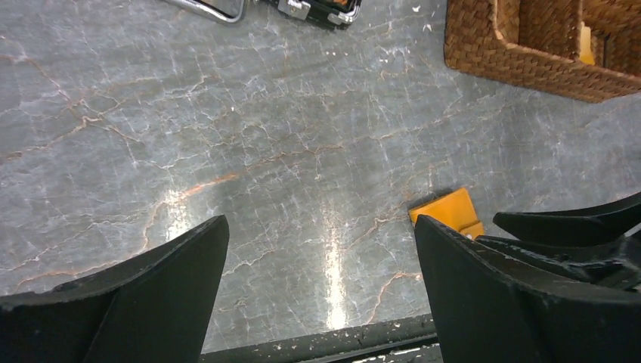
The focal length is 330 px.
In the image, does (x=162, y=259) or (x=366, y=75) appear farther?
(x=366, y=75)

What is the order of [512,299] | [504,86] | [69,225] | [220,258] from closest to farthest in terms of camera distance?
[512,299], [220,258], [69,225], [504,86]

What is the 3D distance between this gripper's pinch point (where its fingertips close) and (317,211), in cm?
18.7

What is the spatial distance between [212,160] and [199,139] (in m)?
0.023

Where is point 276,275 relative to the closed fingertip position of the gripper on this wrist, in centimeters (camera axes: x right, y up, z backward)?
(-4.7, -7.3, -17.4)

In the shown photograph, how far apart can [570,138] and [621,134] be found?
0.099 metres

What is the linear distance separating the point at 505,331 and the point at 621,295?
2.4cm

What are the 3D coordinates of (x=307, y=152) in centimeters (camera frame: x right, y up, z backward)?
(-1.9, 3.1, -33.4)

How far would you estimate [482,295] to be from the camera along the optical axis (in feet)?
0.285

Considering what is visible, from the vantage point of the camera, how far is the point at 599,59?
0.450 m

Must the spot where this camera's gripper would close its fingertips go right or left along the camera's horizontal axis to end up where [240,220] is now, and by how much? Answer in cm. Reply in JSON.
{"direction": "left", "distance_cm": 8.0}

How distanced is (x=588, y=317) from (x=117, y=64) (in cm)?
35.1

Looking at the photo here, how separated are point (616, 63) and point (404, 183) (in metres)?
0.351

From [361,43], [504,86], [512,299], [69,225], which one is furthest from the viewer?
[504,86]

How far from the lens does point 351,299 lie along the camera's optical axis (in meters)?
0.345

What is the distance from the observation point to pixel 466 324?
97mm

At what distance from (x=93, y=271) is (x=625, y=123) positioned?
678mm

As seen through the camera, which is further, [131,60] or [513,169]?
[513,169]

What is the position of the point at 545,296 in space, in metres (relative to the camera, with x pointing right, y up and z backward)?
(0.042, -0.022, -0.063)

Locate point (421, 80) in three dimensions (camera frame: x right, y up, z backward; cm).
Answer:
(10.9, 11.7, -37.3)

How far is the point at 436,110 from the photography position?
378 millimetres

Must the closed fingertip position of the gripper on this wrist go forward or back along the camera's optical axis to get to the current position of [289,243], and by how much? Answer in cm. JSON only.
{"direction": "forward", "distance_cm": 17.8}

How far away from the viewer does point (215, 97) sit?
31.0 centimetres

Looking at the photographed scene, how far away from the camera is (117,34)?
28.8 centimetres

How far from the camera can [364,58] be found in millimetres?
354

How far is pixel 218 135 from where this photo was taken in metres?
0.310

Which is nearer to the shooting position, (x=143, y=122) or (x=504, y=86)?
(x=143, y=122)
